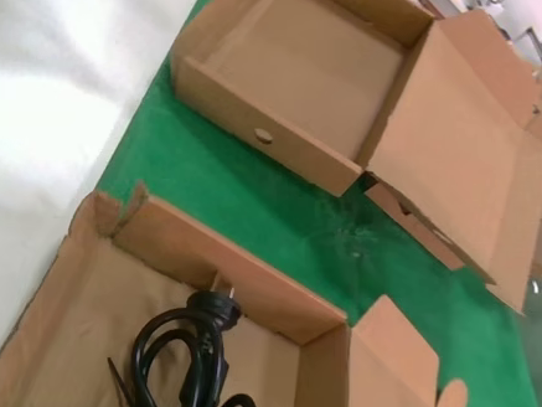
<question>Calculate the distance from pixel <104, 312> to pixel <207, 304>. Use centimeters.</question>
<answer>6.3</answer>
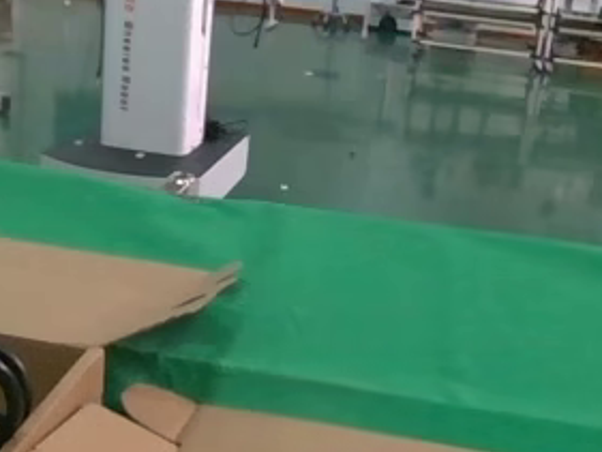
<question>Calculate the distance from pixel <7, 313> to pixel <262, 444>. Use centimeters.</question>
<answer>16.8</answer>
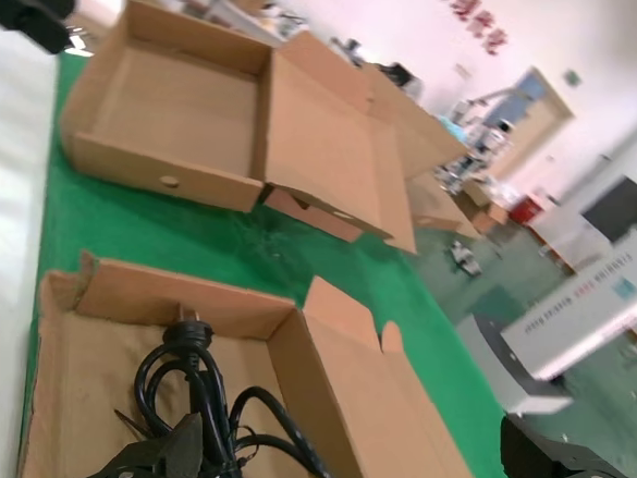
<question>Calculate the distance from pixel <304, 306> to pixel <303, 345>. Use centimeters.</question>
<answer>4.0</answer>
